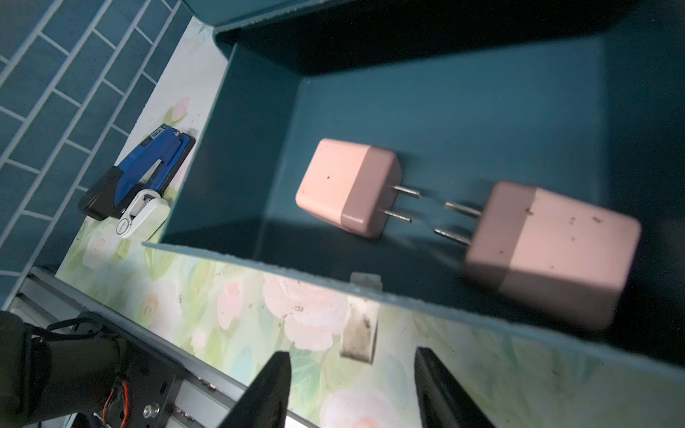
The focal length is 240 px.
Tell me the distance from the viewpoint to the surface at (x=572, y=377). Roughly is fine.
6 inches
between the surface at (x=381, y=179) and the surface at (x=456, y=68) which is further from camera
the surface at (x=456, y=68)
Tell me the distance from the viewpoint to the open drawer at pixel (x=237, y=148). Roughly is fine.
5 inches
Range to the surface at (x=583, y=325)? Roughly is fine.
3 inches
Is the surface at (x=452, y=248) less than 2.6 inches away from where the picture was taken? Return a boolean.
false
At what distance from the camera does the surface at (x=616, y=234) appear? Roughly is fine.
3 inches
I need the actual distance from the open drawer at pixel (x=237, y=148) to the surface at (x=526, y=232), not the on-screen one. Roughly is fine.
6 inches
